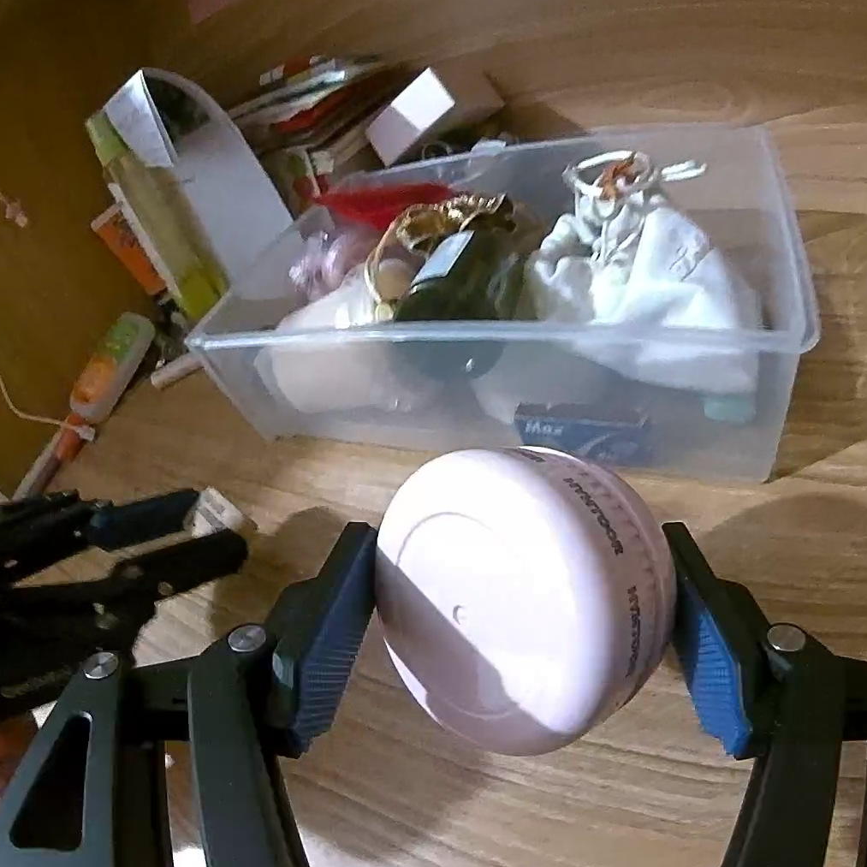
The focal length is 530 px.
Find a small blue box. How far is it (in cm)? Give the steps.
Position in the image: (581, 425)
Edge pixels: (514, 428), (651, 441)
Apparent span = sqrt((651 - 514)^2 + (441 - 428)^2) = 138 px
True span ≈ 5.0 cm
Depth = focal length * true span / apparent span = 530 * 5.0 / 138 = 19.2 cm
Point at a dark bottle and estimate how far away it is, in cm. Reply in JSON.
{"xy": [461, 280], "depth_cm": 17.5}
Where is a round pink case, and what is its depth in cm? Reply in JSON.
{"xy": [521, 605], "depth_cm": 7.8}
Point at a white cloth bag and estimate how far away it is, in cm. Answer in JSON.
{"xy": [641, 280], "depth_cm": 17.0}
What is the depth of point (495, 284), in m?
0.184
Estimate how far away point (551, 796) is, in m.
0.122
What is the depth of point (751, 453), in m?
0.164
